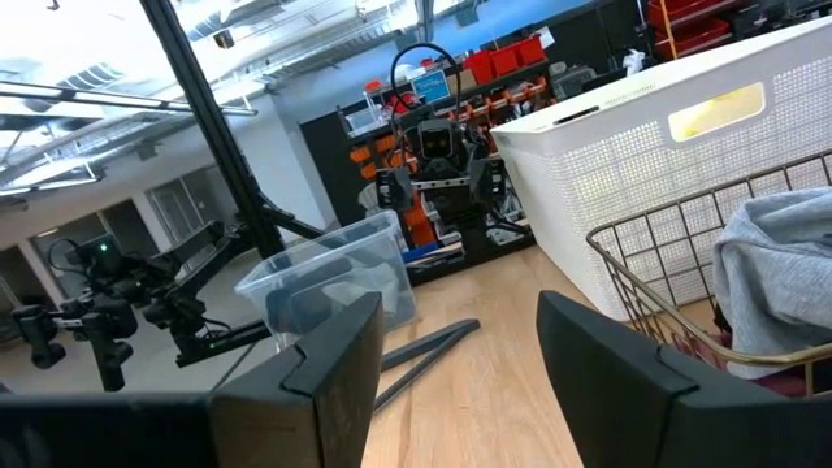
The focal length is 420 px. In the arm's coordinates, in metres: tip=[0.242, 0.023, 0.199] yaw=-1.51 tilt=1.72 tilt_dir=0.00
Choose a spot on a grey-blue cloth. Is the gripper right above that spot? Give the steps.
Grey-blue cloth: at (772, 248)
Where the gripper would land: below the picture
Error right in the picture ≈ 0.176 m
Error up in the picture ≈ 0.131 m
Picture right, in the arm's axes = (cos(yaw), sin(yaw)) = (cos(-1.51), sin(-1.51)) = (0.061, -0.998)
Picture up, in the arm's axes = (-sin(yaw), cos(yaw)) = (0.998, 0.061)
Move = error right × picture right + error up × picture up = 0.176 × (0.061, -0.998) + 0.131 × (0.998, 0.061) = (0.141, -0.168) m
Goal = tip + move = (0.242, 0.023) + (0.141, -0.168) = (0.383, -0.145) m
Length of the move = √(0.141² + (-0.168)²) = 0.219 m
Lined up (within 0.02 m)? 0.219 ≥ 0.02, so no
